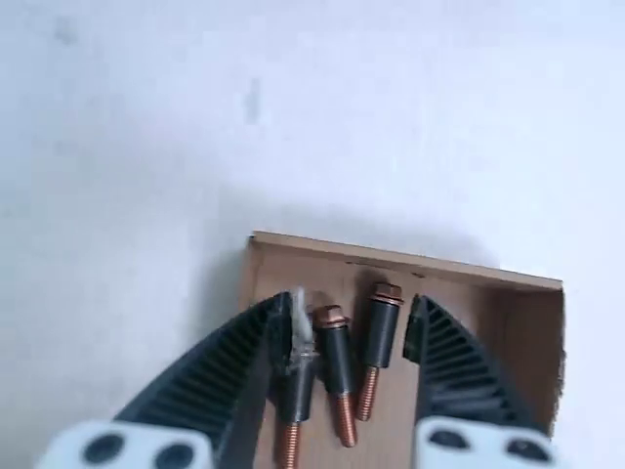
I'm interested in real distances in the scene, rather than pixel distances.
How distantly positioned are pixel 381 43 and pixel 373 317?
6.34 inches

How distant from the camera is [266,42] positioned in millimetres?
258

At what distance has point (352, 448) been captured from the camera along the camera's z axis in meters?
0.244

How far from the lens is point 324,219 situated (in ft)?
0.830

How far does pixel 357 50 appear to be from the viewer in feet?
0.861

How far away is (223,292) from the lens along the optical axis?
245 millimetres

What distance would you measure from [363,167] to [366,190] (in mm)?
13

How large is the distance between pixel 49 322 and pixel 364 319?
0.557 feet

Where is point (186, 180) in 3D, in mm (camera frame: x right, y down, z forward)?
(-76, -31, 248)

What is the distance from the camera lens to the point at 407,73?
0.867 ft

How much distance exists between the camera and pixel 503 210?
0.863 ft

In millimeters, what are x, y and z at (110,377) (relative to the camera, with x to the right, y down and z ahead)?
(-112, 76, 236)

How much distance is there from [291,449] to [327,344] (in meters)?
0.059

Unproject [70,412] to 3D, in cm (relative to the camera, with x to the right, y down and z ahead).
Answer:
(-13.2, 9.4, 23.2)

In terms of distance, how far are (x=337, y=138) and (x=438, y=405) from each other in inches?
7.58

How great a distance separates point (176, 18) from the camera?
0.254m

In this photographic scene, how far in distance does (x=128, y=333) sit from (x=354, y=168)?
6.09 inches

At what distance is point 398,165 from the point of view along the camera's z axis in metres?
0.260
